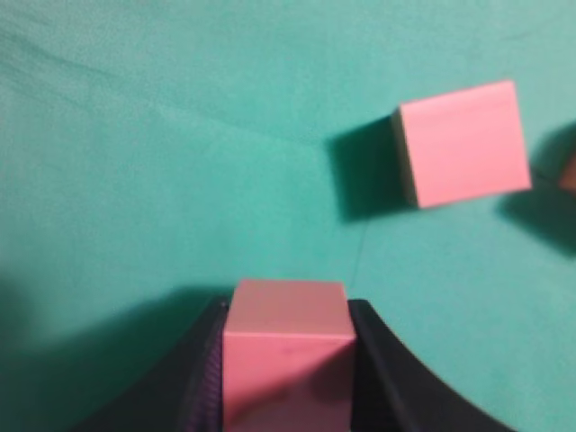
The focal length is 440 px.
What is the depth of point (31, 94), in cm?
17.0
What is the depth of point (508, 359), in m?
0.156
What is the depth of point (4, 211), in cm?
17.6
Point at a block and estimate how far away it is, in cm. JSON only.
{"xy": [289, 341], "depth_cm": 10.0}
